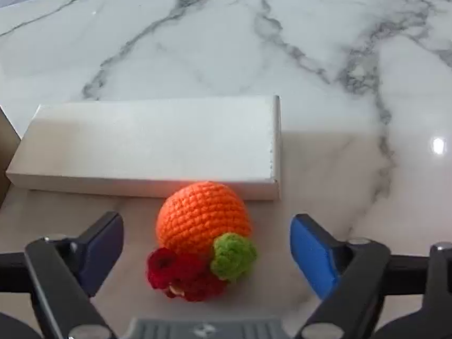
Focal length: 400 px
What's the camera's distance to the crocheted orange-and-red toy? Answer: 0.156 m.
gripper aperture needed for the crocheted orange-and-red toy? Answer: Roughly 0.043 m.
